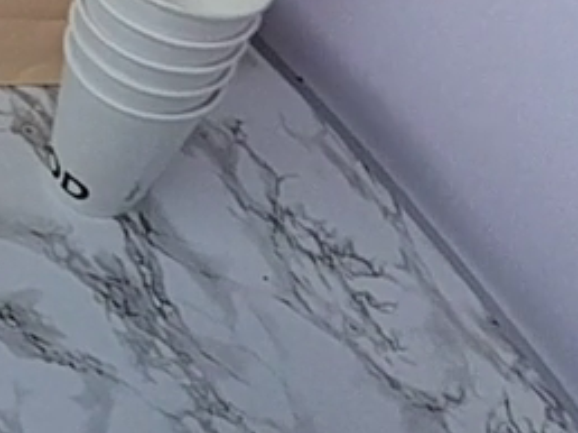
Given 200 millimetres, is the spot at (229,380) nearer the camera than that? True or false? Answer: False.
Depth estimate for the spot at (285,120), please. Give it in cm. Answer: 57.7 centimetres.
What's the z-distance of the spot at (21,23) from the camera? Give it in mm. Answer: 437 millimetres.
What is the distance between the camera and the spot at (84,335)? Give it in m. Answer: 0.407 metres.
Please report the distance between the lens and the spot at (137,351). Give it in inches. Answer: 16.4 inches.
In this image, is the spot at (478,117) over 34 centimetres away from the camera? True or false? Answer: True.
